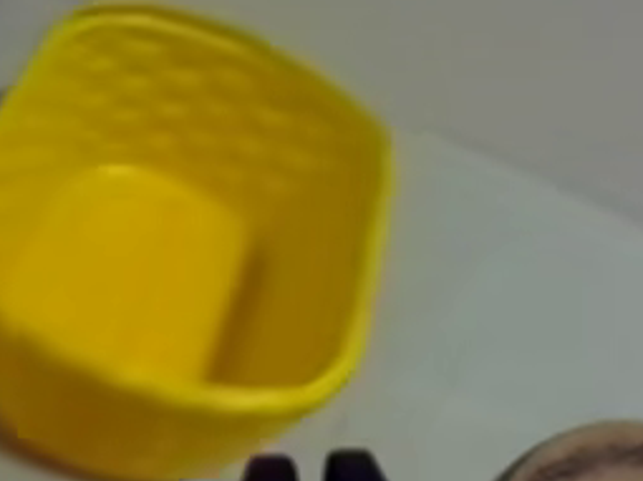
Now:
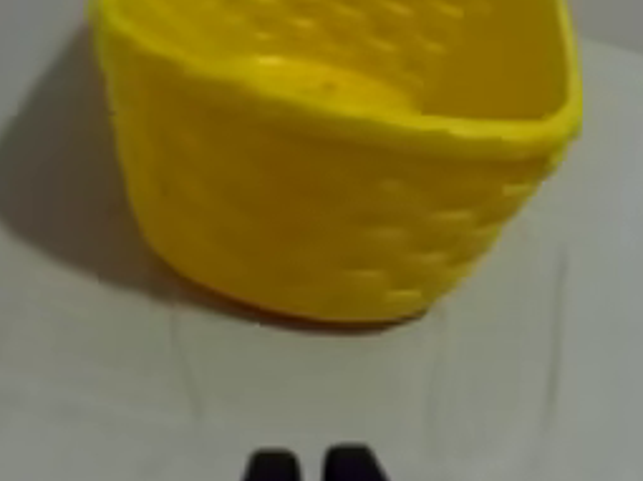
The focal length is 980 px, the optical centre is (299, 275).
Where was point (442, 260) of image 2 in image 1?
[209, 460]
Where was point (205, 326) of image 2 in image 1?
[14, 471]
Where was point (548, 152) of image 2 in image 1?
[309, 411]
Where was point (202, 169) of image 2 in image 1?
[13, 379]
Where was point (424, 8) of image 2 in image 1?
[271, 150]
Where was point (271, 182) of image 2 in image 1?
[67, 405]
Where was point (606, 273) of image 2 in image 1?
[388, 429]
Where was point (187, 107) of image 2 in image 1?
[0, 341]
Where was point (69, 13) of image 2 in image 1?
out of view
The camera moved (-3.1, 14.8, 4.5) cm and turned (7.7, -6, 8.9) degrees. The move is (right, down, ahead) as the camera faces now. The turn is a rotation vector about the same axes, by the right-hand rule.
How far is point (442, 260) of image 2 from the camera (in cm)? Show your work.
Same point in image 1: (209, 460)
Lens distortion: small
Corrected for the turn = (209, 460) rotated by (-7.7, 6, -8.9) degrees = (351, 604)
Shift in y = 604 - 260 = 344 px
Pixels from centre = 604 - 275 = 329 px
Depth = (focal length · move down - pixels from centre · move ahead) / shift = (980 · 14.8 - 329 · 4.5) / 344 = (14504 - 1480.5) / 344 = 13023.5 / 344 = 37.9 cm
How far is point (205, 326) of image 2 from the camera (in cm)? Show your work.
Same point in image 1: (14, 471)
Lens distortion: too large to triangulate
Estimated depth ≈ 39.3 cm
